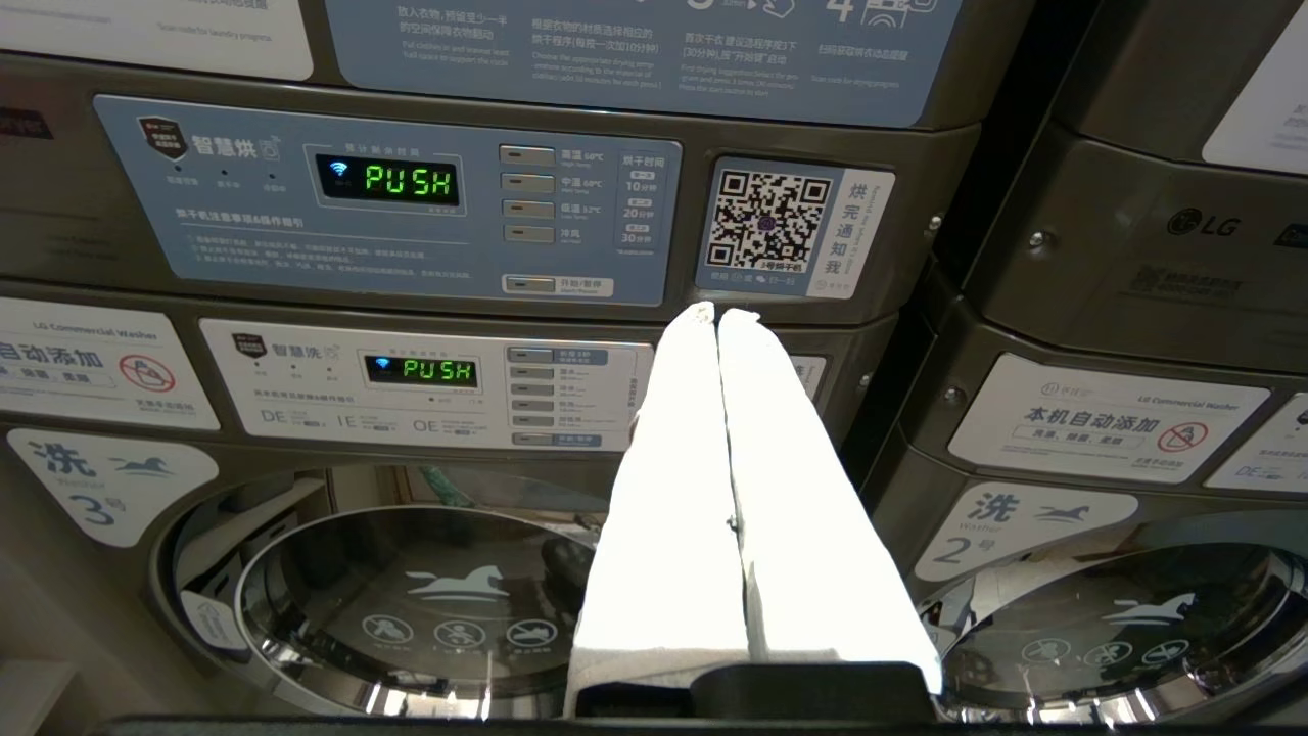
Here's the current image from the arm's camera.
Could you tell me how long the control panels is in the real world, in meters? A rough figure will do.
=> That's around 0.28 meters.
